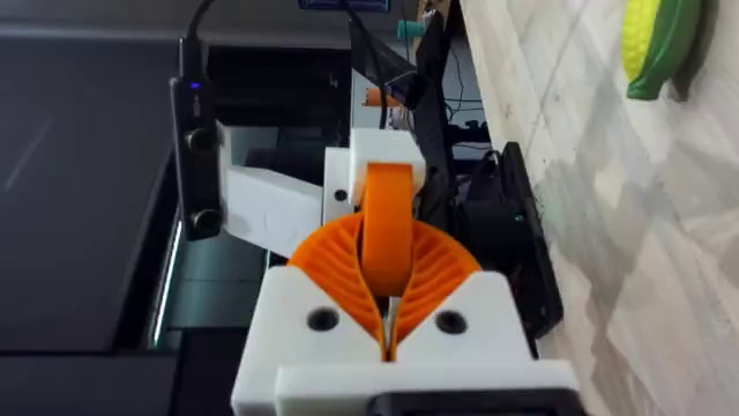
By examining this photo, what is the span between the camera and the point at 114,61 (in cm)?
315.9

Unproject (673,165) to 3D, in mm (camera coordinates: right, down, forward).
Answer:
(163, -20, 230)

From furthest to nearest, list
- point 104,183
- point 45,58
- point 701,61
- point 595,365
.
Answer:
1. point 45,58
2. point 104,183
3. point 595,365
4. point 701,61

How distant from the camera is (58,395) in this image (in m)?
1.813

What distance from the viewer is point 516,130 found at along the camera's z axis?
18.14 inches

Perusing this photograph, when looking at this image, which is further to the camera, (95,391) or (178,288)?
(178,288)

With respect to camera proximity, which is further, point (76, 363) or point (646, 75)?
point (76, 363)

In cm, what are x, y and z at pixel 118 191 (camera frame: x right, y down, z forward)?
(-162.5, -6.9, 267.7)

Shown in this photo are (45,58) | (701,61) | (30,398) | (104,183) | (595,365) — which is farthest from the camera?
(45,58)

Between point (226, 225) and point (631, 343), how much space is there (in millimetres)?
283

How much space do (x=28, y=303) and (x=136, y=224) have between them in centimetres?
65.4

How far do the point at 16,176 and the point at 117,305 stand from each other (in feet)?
3.840

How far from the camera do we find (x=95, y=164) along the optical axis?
2748 millimetres

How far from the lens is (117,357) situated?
187.8cm

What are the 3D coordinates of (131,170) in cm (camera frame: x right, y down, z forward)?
(-159.4, -20.7, 276.4)

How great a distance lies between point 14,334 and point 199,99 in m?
2.672

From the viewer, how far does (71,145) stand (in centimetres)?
279.4

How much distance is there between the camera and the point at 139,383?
5.981ft

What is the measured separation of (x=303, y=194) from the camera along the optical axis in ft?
0.920

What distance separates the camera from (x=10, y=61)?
307.0 centimetres

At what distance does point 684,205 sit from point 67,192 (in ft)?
10.416

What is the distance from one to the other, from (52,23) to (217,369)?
3172 millimetres

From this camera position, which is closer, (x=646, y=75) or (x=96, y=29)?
(x=646, y=75)
